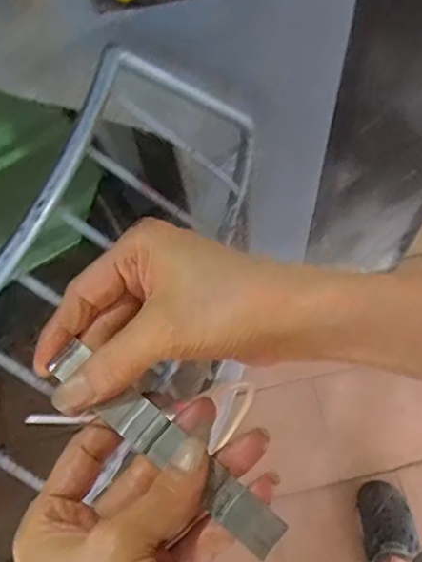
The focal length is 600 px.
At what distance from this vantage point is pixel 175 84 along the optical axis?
0.660m

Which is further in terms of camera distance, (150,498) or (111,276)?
(111,276)

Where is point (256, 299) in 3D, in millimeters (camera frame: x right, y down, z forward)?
(21, 8, 279)

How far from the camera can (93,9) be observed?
61.3 cm

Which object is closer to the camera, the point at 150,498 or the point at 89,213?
the point at 150,498

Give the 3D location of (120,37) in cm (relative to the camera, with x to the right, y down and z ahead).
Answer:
(-9.9, -26.6, 65.5)

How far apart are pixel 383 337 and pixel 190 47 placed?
0.554 metres

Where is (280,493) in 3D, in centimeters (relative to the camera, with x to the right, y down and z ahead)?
(16.2, 49.3, 139.5)

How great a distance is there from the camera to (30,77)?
66.5 cm

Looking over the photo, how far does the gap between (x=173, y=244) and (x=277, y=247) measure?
3.188 ft

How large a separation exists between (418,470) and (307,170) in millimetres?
802

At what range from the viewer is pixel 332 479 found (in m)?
1.399

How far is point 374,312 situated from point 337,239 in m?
0.997

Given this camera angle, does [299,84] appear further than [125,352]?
Yes

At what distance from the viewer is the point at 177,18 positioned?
0.708m

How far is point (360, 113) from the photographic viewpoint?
2.942ft

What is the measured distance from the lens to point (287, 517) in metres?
1.386

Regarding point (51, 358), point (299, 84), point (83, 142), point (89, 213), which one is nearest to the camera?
point (51, 358)

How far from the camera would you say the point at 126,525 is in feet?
0.822

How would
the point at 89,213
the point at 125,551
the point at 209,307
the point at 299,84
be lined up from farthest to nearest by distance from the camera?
the point at 89,213 > the point at 299,84 > the point at 209,307 > the point at 125,551

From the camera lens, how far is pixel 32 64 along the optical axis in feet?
2.115

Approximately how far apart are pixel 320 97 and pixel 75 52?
337 mm

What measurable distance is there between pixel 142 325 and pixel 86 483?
80 millimetres
